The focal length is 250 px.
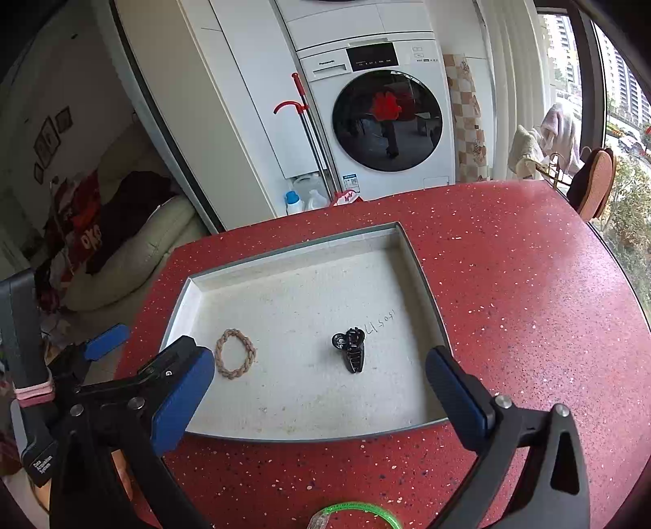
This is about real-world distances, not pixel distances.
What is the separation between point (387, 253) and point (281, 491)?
0.880 ft

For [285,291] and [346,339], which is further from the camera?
[285,291]

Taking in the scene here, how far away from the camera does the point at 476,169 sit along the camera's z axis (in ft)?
3.335

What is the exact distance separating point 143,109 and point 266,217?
744mm

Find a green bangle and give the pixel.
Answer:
(354,514)

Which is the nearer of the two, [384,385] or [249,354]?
[384,385]

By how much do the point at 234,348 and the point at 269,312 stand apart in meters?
0.057

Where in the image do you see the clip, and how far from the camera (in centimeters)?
[350,350], 20.1 centimeters

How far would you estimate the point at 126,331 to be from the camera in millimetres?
226

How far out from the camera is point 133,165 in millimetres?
1047

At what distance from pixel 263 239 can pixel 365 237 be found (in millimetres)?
183

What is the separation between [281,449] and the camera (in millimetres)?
174

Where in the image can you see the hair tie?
(235, 353)

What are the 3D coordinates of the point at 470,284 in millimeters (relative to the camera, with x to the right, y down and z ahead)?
(158, 6, 225)

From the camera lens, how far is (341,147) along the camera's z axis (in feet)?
3.350

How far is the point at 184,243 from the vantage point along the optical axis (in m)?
0.942

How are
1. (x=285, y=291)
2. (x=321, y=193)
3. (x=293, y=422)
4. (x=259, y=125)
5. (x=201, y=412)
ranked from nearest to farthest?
(x=293, y=422)
(x=201, y=412)
(x=285, y=291)
(x=259, y=125)
(x=321, y=193)

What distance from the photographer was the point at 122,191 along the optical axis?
3.118 ft

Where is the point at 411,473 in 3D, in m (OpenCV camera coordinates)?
(0.068, 0.144, 0.133)

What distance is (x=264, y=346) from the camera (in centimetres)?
24.9
